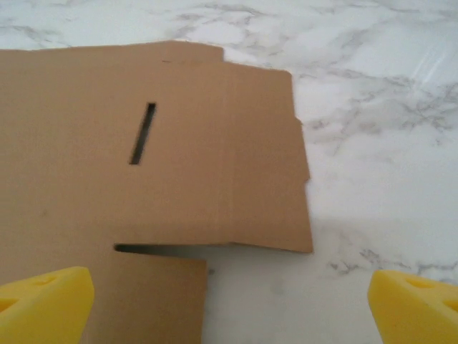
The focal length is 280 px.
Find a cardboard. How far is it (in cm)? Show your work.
Pixel: (218, 175)
Endpoints: (4, 196), (304, 196)
Size in the image = 304 - 4 = 300 px
Actual size ≈ 17.8 cm
Distance = focal length · actual size / size in the image = 280 · 17.8 / 300 = 16.6 cm
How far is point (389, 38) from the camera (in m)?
0.27
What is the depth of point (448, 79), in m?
0.23
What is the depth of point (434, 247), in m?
0.15
